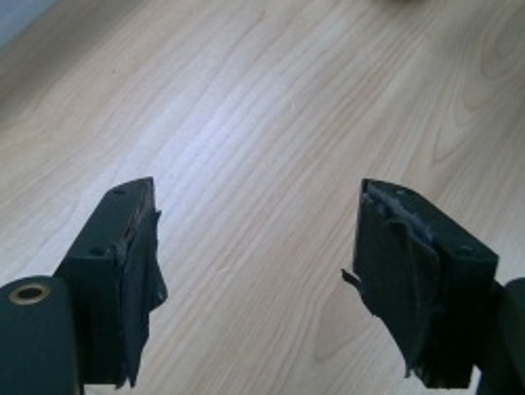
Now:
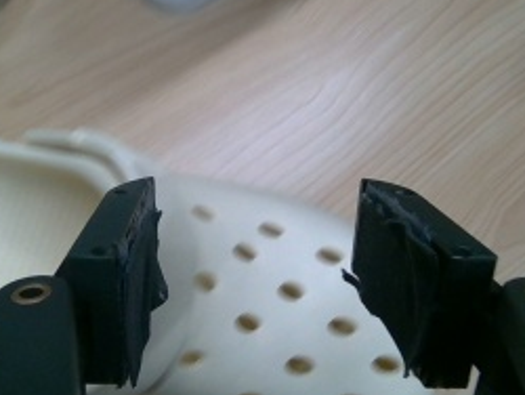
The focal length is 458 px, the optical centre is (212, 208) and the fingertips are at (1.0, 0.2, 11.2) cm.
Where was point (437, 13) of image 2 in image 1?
[211, 77]
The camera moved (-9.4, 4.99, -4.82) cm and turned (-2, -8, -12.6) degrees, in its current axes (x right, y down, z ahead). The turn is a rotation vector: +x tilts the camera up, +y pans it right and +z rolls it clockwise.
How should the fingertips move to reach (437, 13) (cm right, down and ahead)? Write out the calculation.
Match in image 1: (211, 77)
Lens distortion: small
Corrected for the turn = (211, 77) rotated by (2, 8, 12.6) degrees = (306, 68)
Parallax in x = 306 - 437 = -131 px
Pixels from centre = 306 - 212 = 94 px
Depth = (focal length · move right - pixels from centre · move ahead) / parallax = (458 · (-9.4) - 94 · (-4.82)) / (-131) = (-4305.2 - (-453.08)) / (-131) = -3852.12 / (-131) = 29.4 cm
Right of the camera ≈ 14.7 cm
Down from the camera ≈ -12.7 cm
Offset = (right, down, depth) - fingertips = (14.7, -12.7, 29.4) - (1.0, 0.2, 11.2) = (13.7, -12.9, 18.2) cm
Would closing now pinch that exact spot? no
